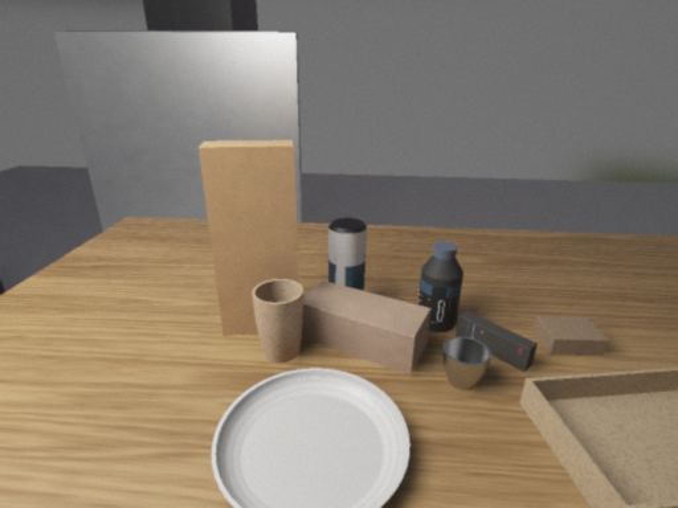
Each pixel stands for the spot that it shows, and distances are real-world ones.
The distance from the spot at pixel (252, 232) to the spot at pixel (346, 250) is 13 centimetres.
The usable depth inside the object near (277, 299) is 8 centimetres.
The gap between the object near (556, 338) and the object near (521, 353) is 4 centimetres.
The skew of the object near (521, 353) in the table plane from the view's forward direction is 43°.
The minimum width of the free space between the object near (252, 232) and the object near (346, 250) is 5 centimetres.
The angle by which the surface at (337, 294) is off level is 0°.
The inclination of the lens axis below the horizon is 25°.
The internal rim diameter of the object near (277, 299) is 5 centimetres.
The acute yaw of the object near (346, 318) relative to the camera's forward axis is 63°.
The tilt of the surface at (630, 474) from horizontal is 0°.
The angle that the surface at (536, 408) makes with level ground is 89°.
